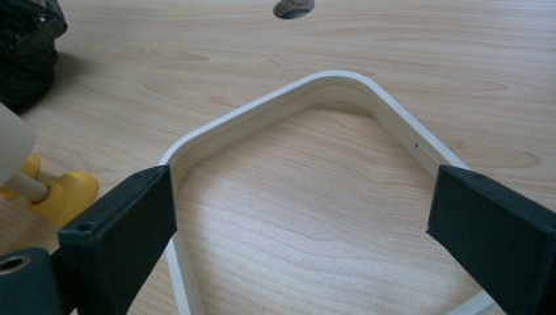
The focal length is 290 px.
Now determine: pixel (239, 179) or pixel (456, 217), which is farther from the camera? Pixel (239, 179)
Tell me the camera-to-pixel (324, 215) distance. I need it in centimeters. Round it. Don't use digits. Nineteen centimetres
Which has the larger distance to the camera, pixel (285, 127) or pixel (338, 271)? Pixel (285, 127)
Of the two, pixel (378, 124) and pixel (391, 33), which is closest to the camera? Pixel (378, 124)
